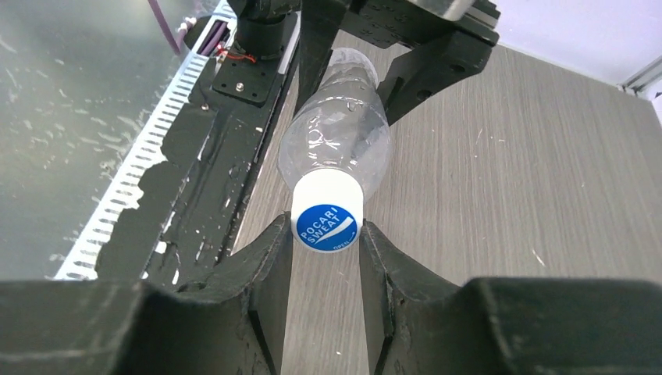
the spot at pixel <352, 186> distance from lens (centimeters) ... 14
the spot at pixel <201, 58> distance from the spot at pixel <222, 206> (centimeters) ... 22
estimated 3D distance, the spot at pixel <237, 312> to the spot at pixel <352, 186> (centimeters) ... 9
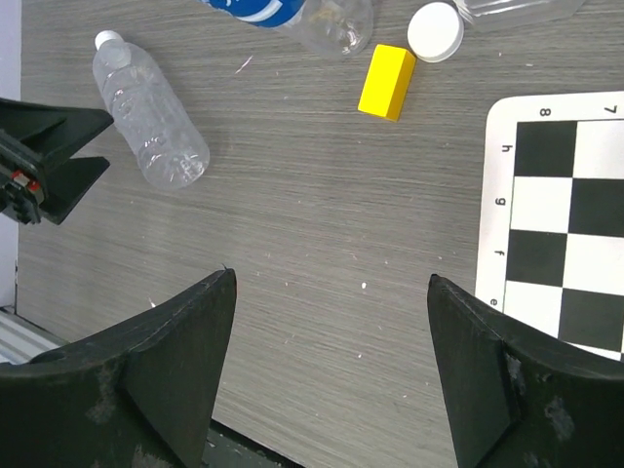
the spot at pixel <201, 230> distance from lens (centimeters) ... 46
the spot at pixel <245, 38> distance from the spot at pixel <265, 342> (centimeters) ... 30
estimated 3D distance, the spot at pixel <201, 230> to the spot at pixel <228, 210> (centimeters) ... 5
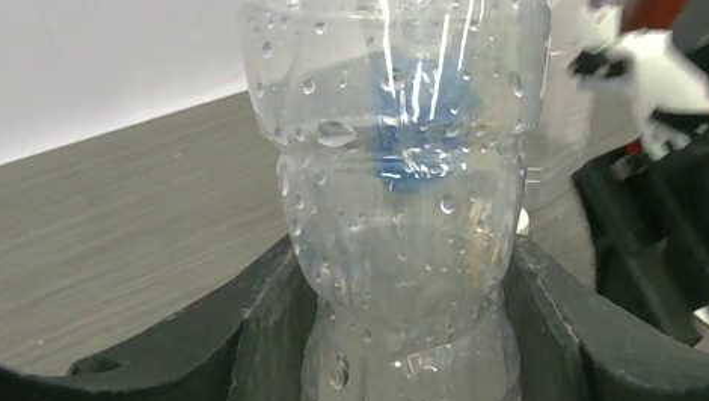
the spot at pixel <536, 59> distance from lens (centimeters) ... 11
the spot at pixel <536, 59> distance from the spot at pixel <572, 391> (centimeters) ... 5
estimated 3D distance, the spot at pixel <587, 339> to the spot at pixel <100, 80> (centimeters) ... 63
